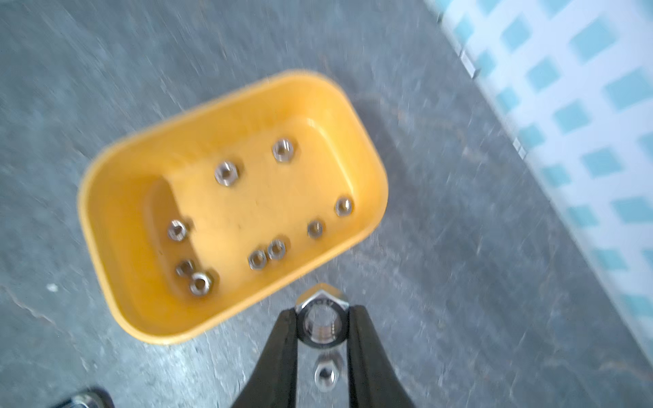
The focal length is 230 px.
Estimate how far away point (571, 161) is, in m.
0.301
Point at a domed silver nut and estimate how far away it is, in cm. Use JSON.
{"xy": [323, 303], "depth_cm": 9.3}
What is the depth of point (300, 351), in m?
0.237
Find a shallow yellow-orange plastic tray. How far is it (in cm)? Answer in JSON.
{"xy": [150, 183], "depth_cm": 24.9}
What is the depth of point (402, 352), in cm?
24.9
